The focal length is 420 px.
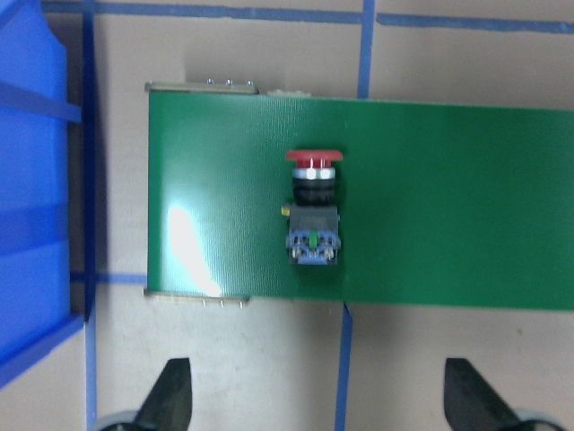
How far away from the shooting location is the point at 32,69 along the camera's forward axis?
0.309 m

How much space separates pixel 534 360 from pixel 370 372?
0.154 m

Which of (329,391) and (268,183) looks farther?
(329,391)

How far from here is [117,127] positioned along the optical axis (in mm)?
370

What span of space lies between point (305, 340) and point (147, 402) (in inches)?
11.35

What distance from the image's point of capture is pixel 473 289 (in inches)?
12.30

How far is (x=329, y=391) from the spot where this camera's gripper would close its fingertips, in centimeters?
26.1

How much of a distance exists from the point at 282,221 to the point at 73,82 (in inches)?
8.96

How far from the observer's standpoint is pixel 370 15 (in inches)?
13.99

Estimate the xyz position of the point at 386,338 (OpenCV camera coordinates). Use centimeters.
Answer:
(9.1, 11.3, 38.9)

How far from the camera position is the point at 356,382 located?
1.295ft

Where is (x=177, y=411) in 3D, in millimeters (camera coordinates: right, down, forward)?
(-35, 60, 128)

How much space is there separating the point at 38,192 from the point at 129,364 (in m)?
0.180

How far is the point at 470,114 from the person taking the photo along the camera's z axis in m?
0.299

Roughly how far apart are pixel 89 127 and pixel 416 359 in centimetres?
36.7

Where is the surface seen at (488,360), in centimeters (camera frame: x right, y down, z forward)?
(18.7, 13.5, 39.1)

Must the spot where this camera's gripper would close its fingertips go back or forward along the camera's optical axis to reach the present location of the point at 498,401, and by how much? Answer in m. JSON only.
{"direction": "back", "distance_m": 0.046}

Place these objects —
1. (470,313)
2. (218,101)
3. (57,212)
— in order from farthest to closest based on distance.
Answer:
(470,313) → (57,212) → (218,101)

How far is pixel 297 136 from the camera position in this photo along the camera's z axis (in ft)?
0.994

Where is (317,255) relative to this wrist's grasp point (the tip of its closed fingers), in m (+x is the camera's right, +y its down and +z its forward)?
(0.007, -0.030, 0.135)

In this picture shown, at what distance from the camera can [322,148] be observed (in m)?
0.304

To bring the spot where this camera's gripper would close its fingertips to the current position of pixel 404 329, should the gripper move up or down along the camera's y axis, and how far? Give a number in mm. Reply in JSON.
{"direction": "down", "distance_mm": 48}

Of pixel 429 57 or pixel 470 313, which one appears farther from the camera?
pixel 470 313

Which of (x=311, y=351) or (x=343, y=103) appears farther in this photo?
(x=311, y=351)

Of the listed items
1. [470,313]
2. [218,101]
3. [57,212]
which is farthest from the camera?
[470,313]

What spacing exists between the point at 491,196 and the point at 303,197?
0.139 meters

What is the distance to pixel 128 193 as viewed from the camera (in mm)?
377
